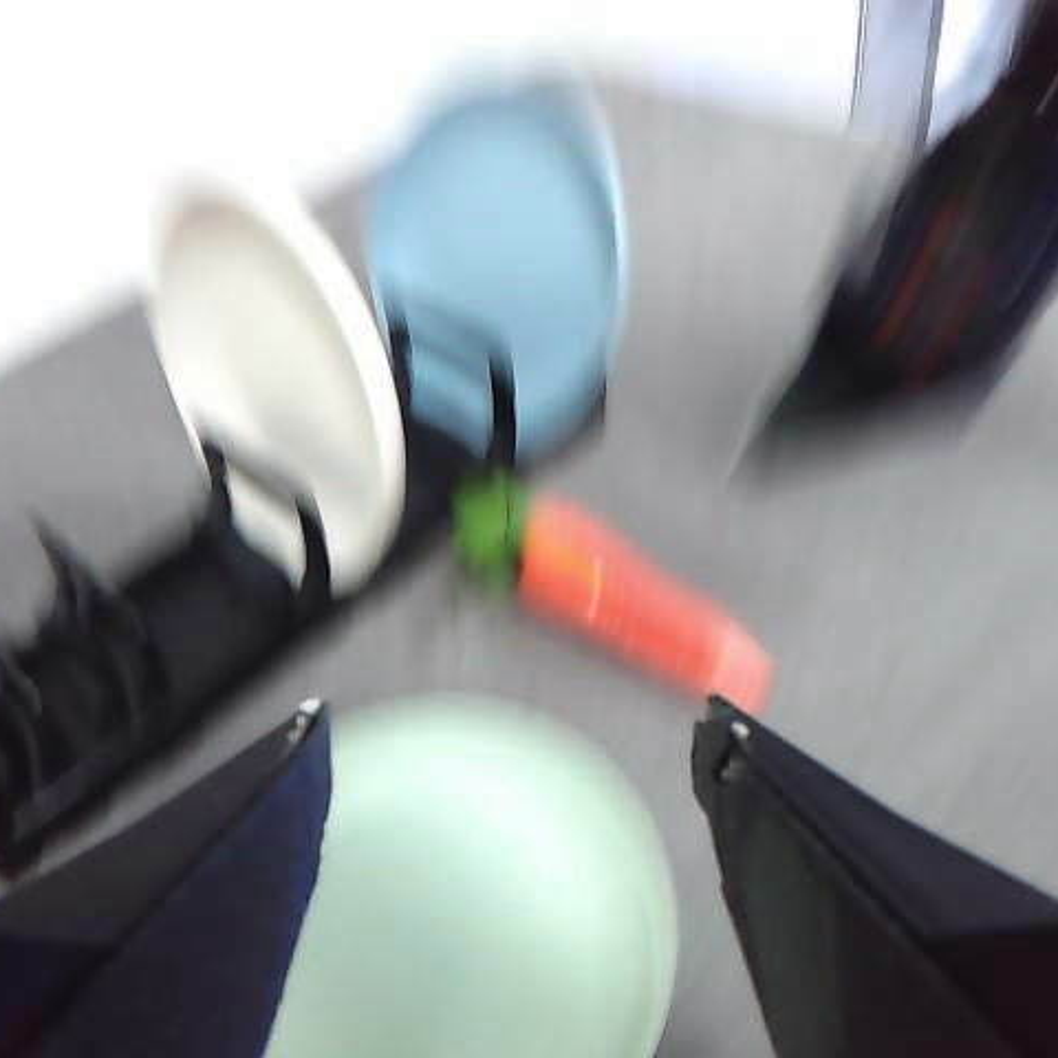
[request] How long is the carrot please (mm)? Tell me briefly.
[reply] Best guess, 195 millimetres.
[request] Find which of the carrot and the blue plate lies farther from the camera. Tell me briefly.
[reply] The blue plate is deeper.
